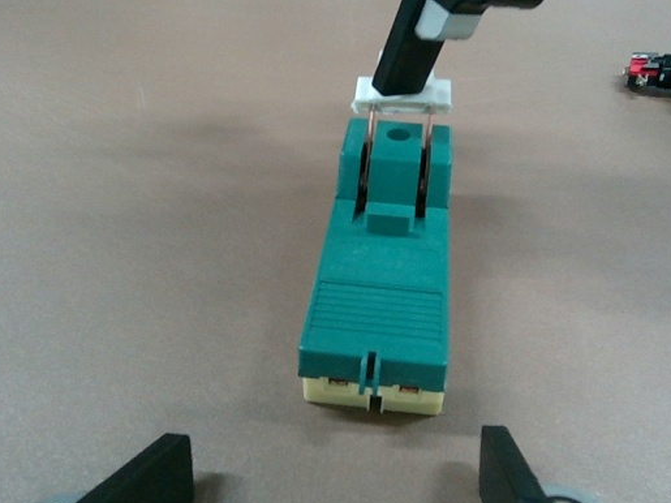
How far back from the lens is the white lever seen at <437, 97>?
I'd say 210 mm.

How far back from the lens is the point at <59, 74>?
I'd say 336 mm.

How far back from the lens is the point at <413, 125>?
I'd say 197 mm.

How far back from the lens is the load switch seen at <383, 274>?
I'd say 163 mm.

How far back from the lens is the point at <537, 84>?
I'd say 333 mm.

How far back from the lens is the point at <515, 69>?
I'd say 348 mm.

